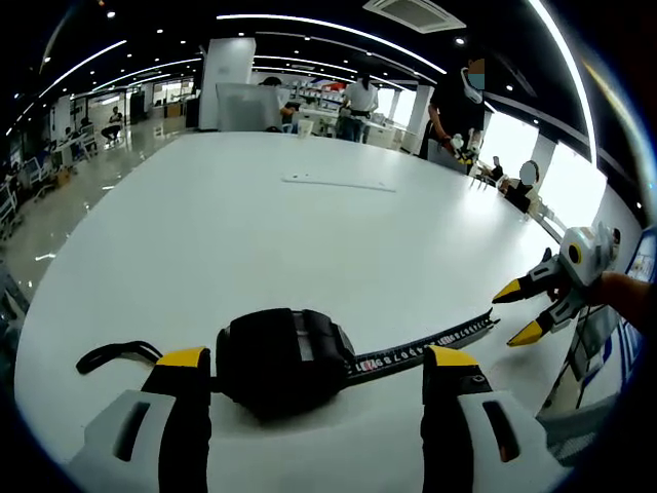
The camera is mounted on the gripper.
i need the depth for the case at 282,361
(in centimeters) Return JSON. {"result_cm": 9.3}
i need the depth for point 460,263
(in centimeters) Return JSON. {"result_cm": 34.4}
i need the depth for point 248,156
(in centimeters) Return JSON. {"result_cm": 57.1}
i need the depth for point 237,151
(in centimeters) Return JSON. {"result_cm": 60.1}
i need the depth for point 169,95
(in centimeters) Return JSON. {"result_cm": 307.4}
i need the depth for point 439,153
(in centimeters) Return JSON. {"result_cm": 113.9}
